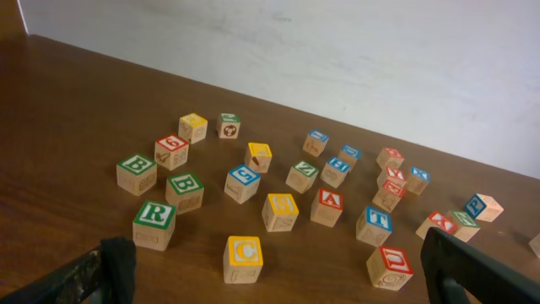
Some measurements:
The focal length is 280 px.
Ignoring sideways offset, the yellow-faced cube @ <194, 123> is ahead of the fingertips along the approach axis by 30.5 centimeters.
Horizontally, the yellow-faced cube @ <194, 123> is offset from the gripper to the left.
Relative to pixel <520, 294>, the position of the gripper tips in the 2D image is higher.
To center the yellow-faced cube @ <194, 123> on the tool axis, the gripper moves 11.0 centimeters to the left and 6.6 centimeters down.
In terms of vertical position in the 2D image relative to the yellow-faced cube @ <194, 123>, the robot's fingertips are further down.
